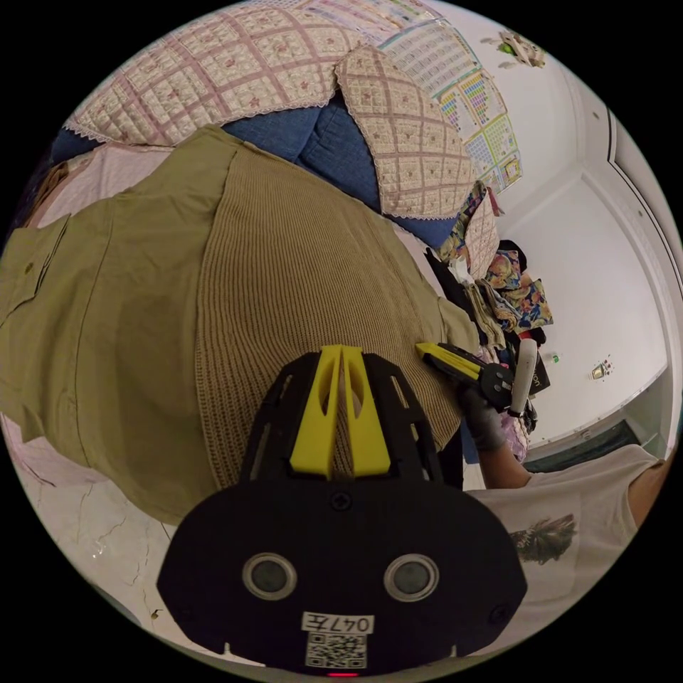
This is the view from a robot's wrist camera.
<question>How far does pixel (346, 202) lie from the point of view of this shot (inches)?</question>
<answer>29.1</answer>
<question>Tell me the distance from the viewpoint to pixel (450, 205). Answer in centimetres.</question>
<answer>113.7</answer>
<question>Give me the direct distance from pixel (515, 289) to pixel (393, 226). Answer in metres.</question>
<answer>2.577</answer>
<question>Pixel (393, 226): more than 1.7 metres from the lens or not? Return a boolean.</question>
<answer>false</answer>
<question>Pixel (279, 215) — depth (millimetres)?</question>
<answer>423</answer>
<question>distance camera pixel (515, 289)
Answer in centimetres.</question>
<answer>223.9</answer>
